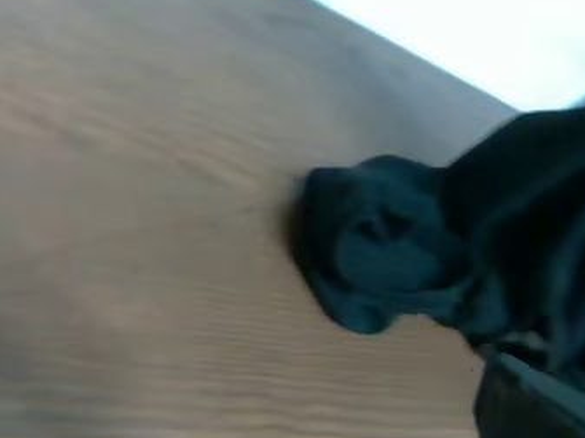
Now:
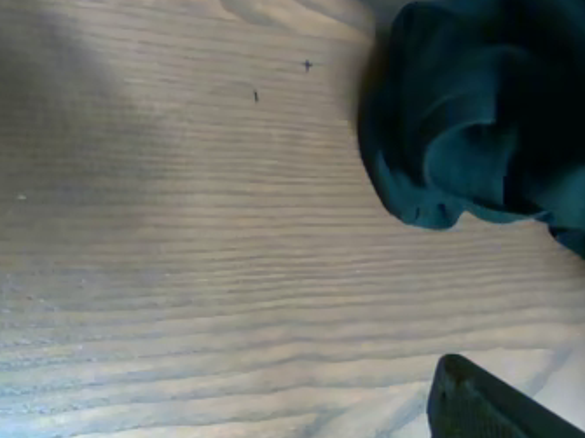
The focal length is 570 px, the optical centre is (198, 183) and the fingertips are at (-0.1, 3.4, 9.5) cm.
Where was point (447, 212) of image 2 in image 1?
[380, 315]
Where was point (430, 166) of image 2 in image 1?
[343, 260]
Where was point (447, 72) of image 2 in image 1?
[343, 194]
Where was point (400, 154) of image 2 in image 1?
[324, 263]
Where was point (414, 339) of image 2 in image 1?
[372, 426]
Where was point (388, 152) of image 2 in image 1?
[319, 268]
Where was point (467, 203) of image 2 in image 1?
[391, 300]
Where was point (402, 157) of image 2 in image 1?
[325, 265]
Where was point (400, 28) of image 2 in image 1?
[308, 183]
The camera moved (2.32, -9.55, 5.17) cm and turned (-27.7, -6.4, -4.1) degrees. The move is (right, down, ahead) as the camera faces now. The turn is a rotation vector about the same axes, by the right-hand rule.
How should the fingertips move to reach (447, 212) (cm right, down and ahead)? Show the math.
Match in image 1: (380, 315)
Lens distortion: small
With the camera's turn undone = (380, 315) rotated by (27.7, 6.4, 4.1) degrees = (454, 49)
Shift in y = 49 - 212 = -163 px
Pixels from centre = 49 - 183 = -134 px
Depth = (focal length * move down - pixels from centre * move ahead) / shift = (570 * (-9.55) - (-134) * 5.17) / (-163) = (-5443.5 - (-692.78)) / (-163) = -4750.72 / (-163) = 29.1 cm
Right of the camera ~ 12.9 cm
Down from the camera ~ 1.4 cm
From the fingertips = (right, down, depth) - fingertips = (12.9, 1.4, 29.1) - (-0.1, 3.4, 9.5) = (13.0, -2.0, 19.6) cm
Between the fingers? no
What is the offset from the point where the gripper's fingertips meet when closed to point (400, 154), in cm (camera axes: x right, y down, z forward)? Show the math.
Match in image 1: (324, 263)
Lens distortion: small
With the camera's turn undone = (324, 263) rotated by (27.7, 6.4, 4.1) degrees = (406, -11)
Shift in y = -11 - 154 = -165 px
Pixels from centre = -11 - 183 = -194 px
Depth = (focal length * move down - pixels from centre * move ahead) / shift = (570 * (-9.55) - (-194) * 5.17) / (-165) = (-5443.5 - (-1002.98)) / (-165) = -4440.52 / (-165) = 26.9 cm
Right of the camera = (x - centre x) * depth / focal length = (400 - 198) * 26.9 / 570 = 9.5 cm
Down from the camera = (y - centre y) * depth / focal length = (154 - 183) * 26.9 / 570 = -1.4 cm
From the fingertips = (right, down, depth) - fingertips = (9.5, -1.4, 26.9) - (-0.1, 3.4, 9.5) = (9.6, -4.8, 17.4) cm
Between the fingers? no
